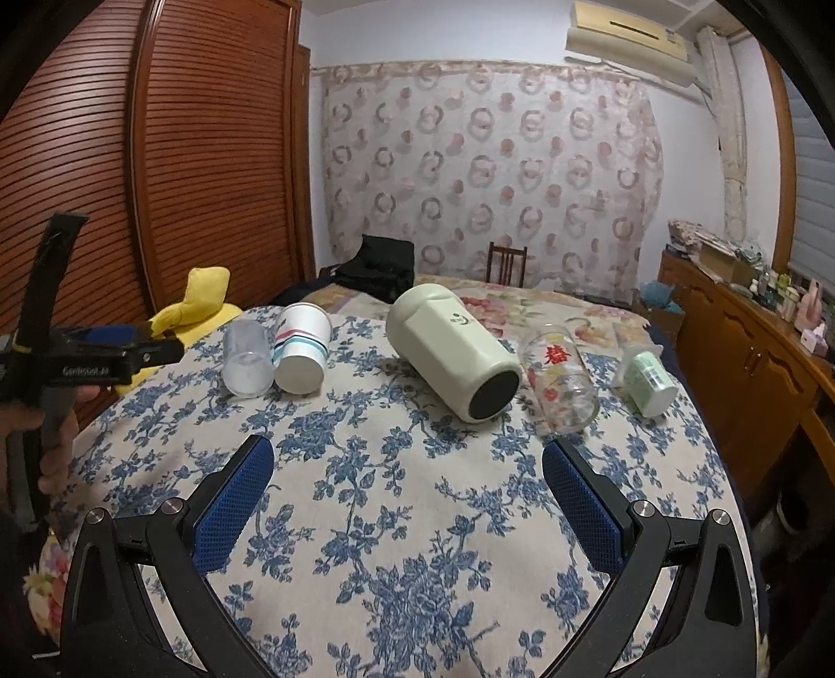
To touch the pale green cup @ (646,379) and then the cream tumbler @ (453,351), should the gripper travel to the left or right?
Left

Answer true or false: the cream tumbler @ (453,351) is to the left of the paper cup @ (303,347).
False

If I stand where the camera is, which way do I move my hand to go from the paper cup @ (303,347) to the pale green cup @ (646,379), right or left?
Right

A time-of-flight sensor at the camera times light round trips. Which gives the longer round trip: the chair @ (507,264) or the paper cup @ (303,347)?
The chair

